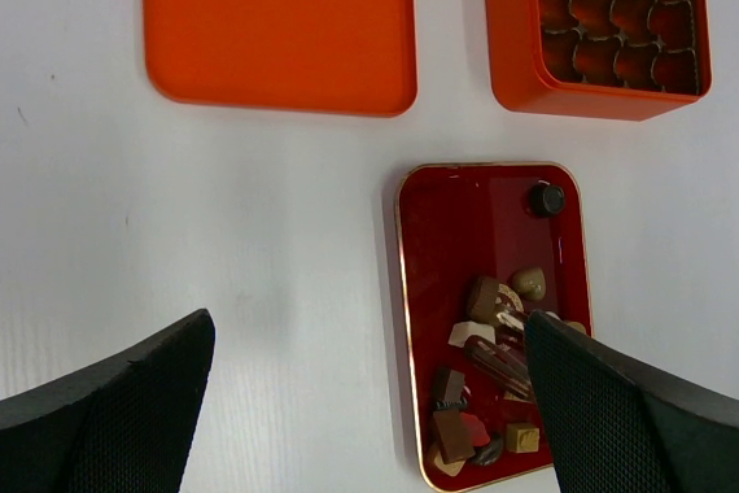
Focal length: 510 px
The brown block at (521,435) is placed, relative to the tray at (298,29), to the right in this shot.
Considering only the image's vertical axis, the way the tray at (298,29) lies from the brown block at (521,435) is up.
